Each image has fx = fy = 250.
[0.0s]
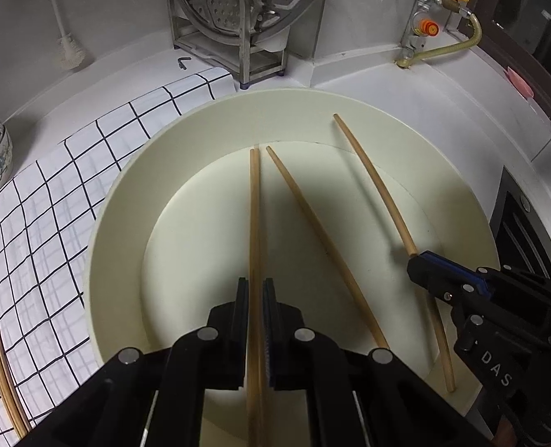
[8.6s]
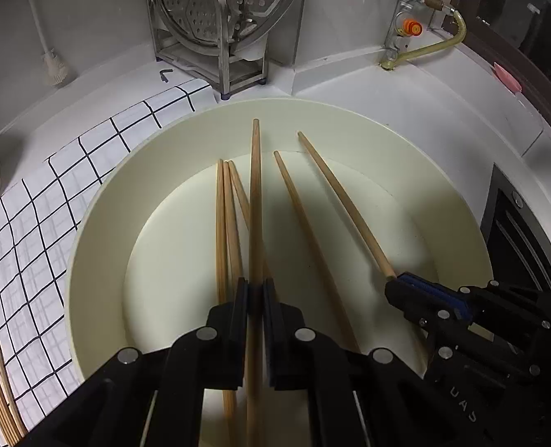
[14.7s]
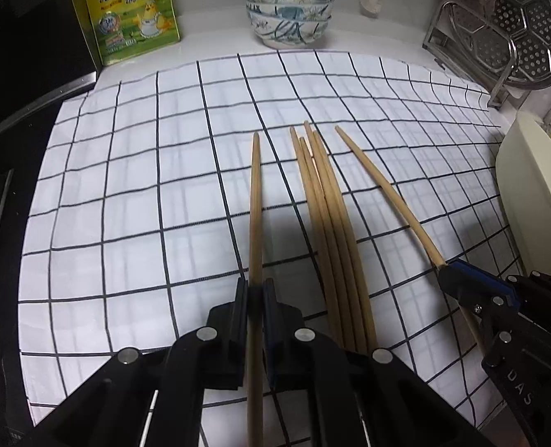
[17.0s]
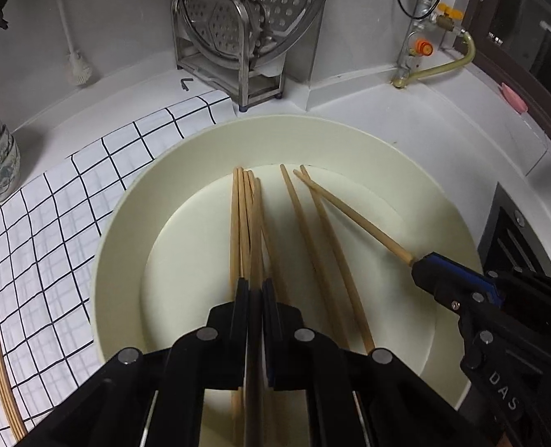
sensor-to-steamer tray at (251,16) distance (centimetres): 22.6
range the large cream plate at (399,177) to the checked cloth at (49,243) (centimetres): 38.3
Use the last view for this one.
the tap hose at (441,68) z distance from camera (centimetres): 34.9
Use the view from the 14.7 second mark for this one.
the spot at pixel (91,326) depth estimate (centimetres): 12.2
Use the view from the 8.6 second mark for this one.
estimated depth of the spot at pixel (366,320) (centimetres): 17.1
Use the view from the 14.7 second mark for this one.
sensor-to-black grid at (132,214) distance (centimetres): 16.1
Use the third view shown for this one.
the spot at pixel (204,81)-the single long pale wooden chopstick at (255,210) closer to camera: single long pale wooden chopstick at (255,210)
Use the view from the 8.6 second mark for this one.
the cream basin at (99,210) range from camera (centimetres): 13.1
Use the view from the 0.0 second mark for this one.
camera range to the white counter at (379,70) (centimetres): 39.9
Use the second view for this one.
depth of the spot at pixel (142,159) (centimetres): 15.6
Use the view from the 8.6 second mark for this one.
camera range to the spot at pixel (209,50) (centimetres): 26.5
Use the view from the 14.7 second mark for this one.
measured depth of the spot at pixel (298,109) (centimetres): 22.6
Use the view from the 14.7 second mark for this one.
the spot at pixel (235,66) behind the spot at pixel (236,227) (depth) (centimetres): 7.0
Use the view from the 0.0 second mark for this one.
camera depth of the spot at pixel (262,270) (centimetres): 17.8
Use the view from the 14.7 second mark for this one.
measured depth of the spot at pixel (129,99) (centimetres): 20.9
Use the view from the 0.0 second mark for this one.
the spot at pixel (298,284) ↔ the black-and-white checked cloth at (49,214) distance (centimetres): 27.0
